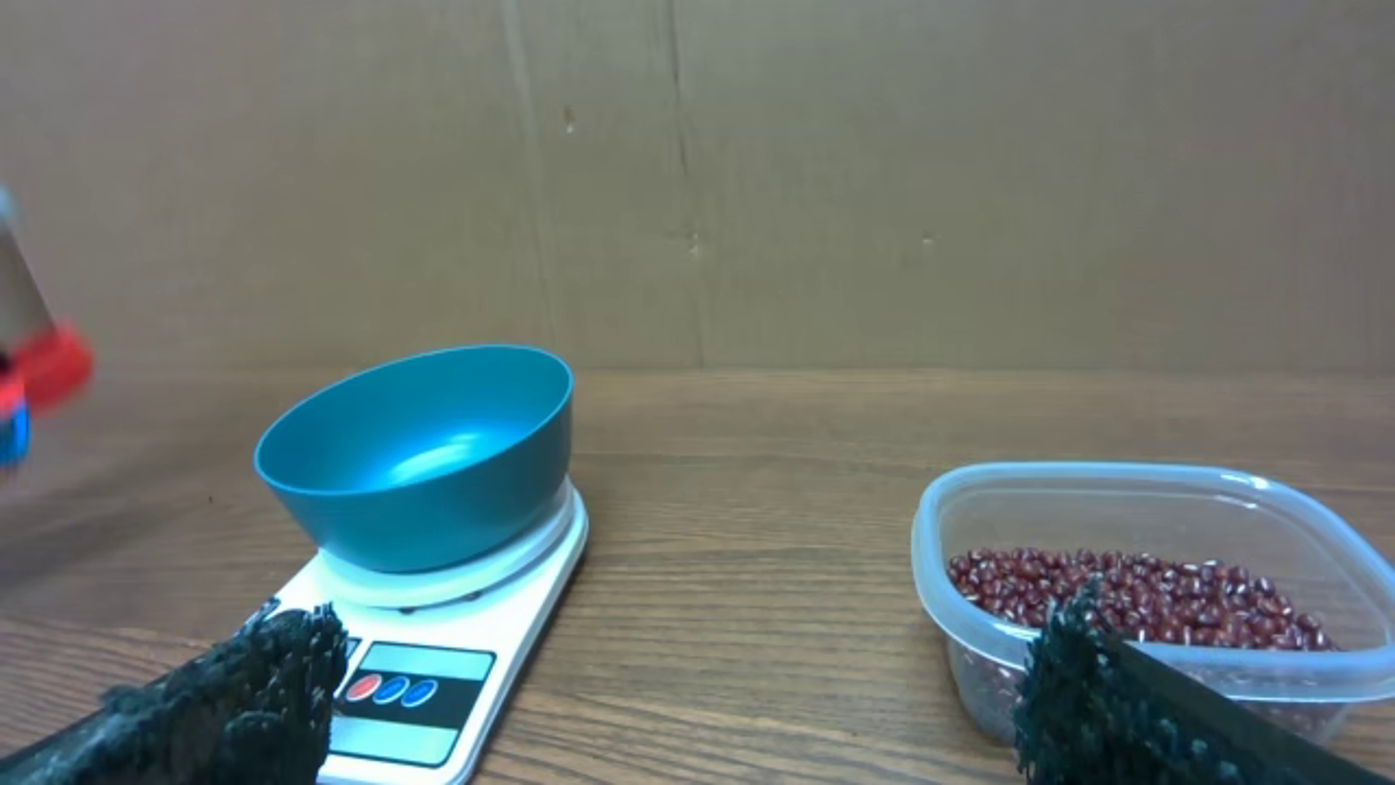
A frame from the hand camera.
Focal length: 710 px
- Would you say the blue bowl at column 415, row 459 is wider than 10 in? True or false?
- False
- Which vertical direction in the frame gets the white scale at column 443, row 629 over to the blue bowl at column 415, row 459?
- Up
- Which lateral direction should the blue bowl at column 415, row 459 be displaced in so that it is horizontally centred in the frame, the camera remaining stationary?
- Right
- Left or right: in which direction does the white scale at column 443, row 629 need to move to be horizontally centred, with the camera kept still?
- Right
